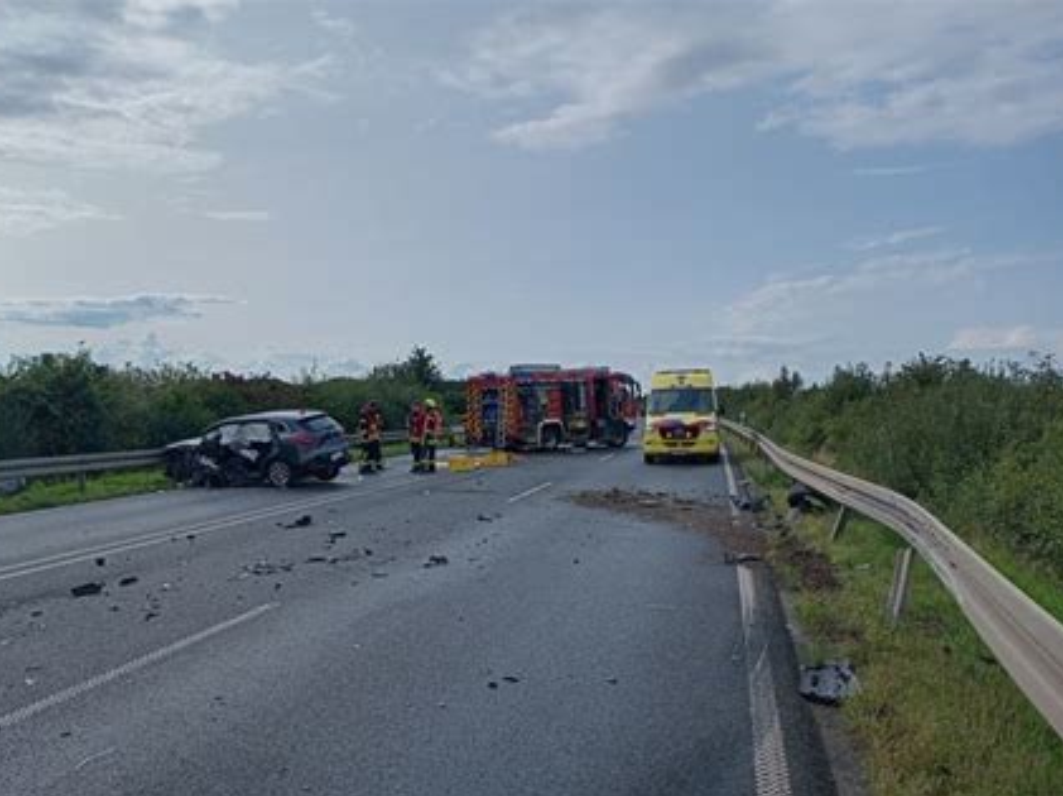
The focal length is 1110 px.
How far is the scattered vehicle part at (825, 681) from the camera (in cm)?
649.6
